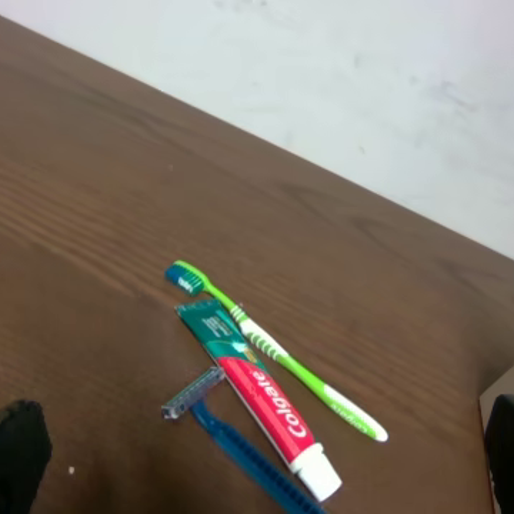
<question>side-to-side offset of the lime-green toothbrush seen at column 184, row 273 from fingertips
Tell me briefly.</question>
<answer>About 5.1 centimetres left.</answer>
<question>Tell me the sideways offset of the toothpaste tube seen at column 203, row 314 relative to the end effector. Tell me briefly.</question>
<answer>Approximately 3.5 centimetres left.</answer>
<question>What advance is still needed to bring the fingertips level with the lime-green toothbrush? Tell me briefly.</question>
<answer>Approximately 22.7 centimetres.</answer>
